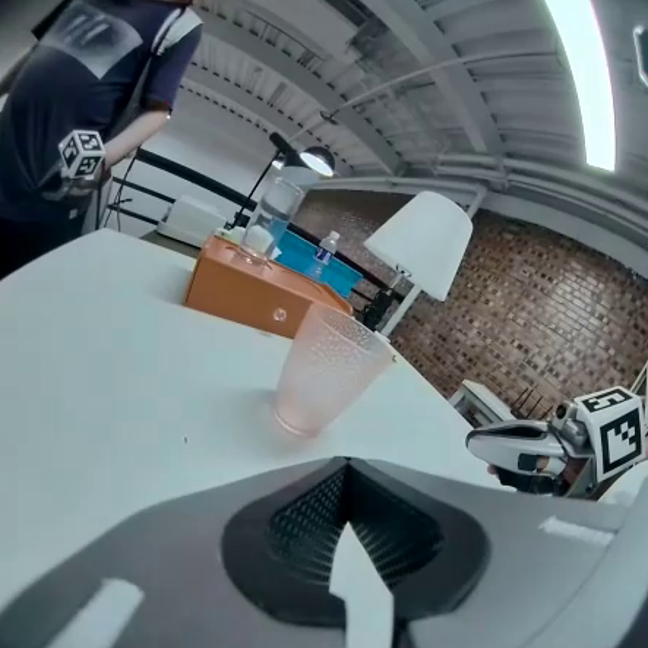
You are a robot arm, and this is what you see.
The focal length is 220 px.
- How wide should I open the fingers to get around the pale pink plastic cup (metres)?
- 0.062 m
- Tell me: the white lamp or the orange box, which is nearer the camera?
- The orange box
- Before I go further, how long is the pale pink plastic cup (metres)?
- 0.114 m
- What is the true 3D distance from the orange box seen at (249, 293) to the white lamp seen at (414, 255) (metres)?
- 0.292 m
